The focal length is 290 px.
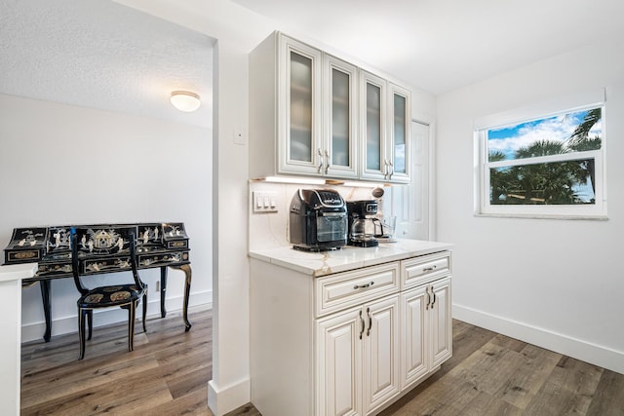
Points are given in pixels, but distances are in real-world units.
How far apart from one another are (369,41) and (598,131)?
6.27ft

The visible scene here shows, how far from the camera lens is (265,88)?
1614mm

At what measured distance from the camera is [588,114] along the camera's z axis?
7.41 ft

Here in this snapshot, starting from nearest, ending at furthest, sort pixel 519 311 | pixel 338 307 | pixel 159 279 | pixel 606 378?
pixel 338 307
pixel 606 378
pixel 519 311
pixel 159 279

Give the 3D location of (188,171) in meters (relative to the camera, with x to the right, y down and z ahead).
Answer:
(-1.51, -0.44, 3.48)

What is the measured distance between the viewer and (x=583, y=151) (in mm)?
2271

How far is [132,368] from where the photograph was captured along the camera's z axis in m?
2.13

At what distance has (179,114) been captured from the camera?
313 cm

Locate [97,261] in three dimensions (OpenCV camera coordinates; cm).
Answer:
(-183, 46, 243)

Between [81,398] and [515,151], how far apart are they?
388 centimetres

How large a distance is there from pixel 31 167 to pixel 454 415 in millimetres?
3900

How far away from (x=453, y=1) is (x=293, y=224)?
65.3 inches

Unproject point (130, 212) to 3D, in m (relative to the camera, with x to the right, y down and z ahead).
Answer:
(-1.97, 0.05, 3.09)

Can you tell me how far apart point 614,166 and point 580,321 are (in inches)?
47.5

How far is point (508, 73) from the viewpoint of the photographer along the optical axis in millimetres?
2611

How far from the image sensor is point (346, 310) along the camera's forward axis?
1.41 meters

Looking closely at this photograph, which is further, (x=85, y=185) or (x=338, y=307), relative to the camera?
(x=85, y=185)

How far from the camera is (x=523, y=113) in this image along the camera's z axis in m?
2.51

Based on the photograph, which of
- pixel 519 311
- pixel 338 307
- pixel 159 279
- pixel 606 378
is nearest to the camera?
pixel 338 307

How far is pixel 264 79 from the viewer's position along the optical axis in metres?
1.62

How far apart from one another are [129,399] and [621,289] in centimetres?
342

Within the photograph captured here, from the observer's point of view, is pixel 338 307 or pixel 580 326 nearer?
pixel 338 307

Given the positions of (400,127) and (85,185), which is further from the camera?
(85,185)
